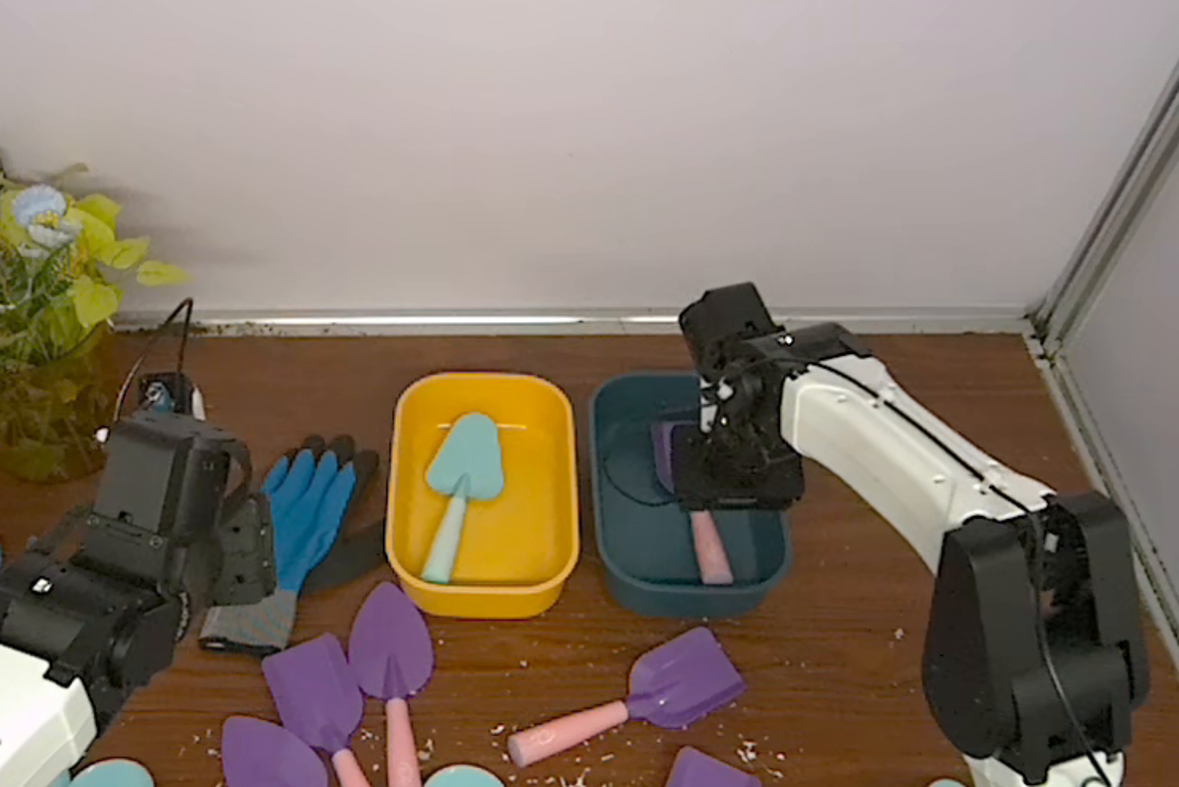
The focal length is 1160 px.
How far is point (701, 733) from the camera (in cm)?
94.2
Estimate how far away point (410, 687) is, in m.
0.96
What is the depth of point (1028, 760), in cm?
58.9
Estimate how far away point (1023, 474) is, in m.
0.62
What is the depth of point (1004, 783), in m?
0.60
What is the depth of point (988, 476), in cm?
62.4
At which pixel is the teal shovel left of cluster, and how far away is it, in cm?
(469, 462), 110.5 cm
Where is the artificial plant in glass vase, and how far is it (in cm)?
(15, 283), 99.7 cm
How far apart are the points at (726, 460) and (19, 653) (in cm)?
54.0
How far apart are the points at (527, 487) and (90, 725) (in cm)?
60.8
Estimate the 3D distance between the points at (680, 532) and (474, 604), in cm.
19.8
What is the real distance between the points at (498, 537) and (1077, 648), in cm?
53.3
